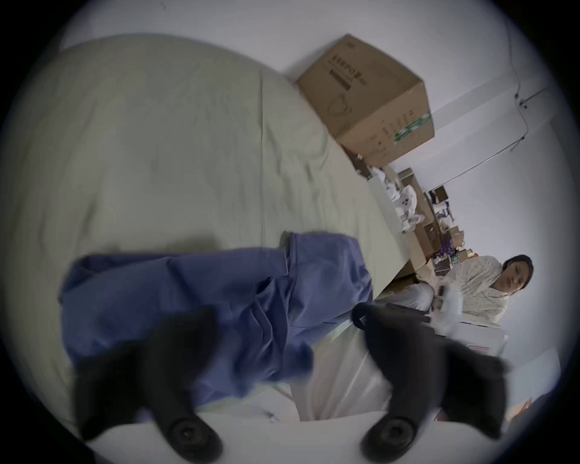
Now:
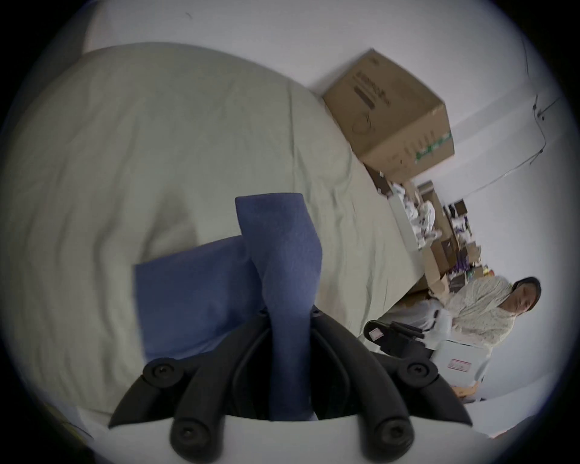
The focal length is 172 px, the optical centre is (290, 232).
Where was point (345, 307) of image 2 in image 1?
hidden
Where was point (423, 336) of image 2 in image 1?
[429, 319]
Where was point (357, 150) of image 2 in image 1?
[333, 131]
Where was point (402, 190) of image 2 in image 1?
[382, 174]
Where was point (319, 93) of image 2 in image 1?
[293, 78]
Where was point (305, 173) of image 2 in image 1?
[275, 145]
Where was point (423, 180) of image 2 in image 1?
[403, 168]
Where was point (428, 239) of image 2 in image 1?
[411, 222]
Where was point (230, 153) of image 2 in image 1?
[188, 122]
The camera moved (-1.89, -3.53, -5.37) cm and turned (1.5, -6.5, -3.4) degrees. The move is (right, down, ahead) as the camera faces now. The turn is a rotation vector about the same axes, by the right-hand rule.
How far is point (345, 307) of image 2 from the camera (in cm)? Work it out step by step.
In image 1: hidden, so can't triangulate
Estimated depth ≈ 31.7 cm
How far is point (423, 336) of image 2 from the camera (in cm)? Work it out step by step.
In image 1: (429, 319)
Lens distortion: too large to triangulate
Estimated depth ≈ 18.0 cm
